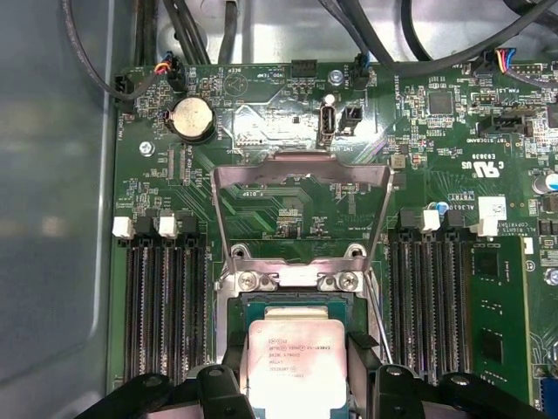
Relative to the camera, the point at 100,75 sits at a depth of 164 mm.
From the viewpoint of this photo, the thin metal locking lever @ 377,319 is 160 mm away.
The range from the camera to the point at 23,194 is 115 mm.
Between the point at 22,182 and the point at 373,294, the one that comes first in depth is the point at 22,182.
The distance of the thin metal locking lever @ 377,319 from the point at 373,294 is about 11 mm.
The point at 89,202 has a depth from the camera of 155 mm.
